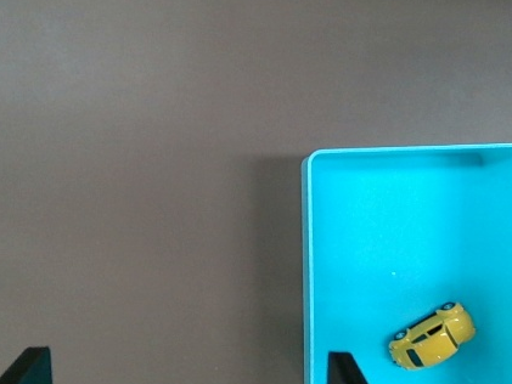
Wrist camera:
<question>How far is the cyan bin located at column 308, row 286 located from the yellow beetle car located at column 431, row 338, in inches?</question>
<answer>7.0 inches</answer>
